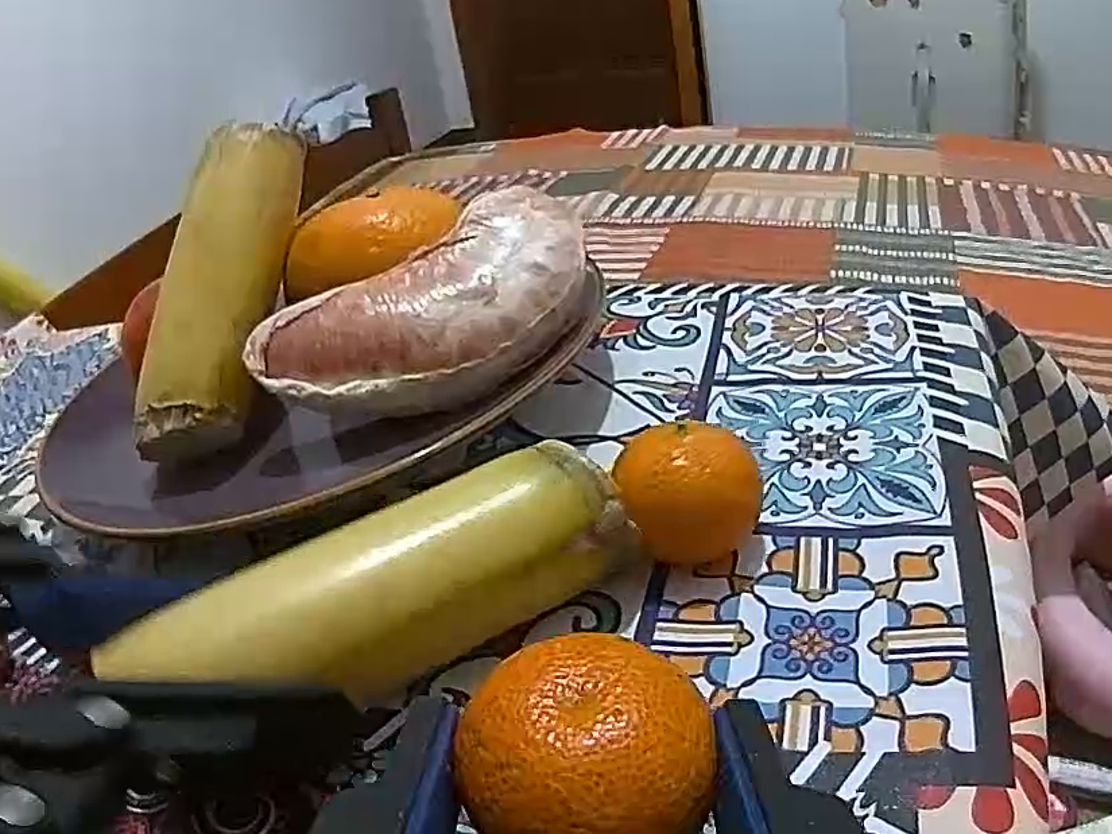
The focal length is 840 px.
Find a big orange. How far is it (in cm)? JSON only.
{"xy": [582, 751], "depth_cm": 10.3}
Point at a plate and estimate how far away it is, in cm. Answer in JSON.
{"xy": [298, 460], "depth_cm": 23.1}
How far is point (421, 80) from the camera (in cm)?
256.0
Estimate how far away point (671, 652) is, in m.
0.168
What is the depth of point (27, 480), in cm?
28.3
